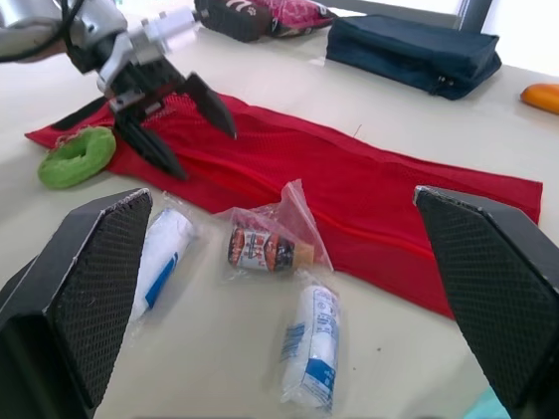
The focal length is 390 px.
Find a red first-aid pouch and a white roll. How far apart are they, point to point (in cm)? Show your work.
Red first-aid pouch: at (358, 185), depth ~ 35.5 cm
White roll: at (310, 348), depth ~ 21.6 cm
Offset in the image plane ~ 11.2 cm
Depth offset = 35.5 - 21.6 = 13.9 cm
Straight-line distance = sqrt(offset in the image plane**2 + depth offset**2) = sqrt(11.2**2 + 13.9**2) = 17.9 cm
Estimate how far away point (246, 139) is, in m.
0.405
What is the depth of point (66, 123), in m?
0.432
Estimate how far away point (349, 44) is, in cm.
60.2
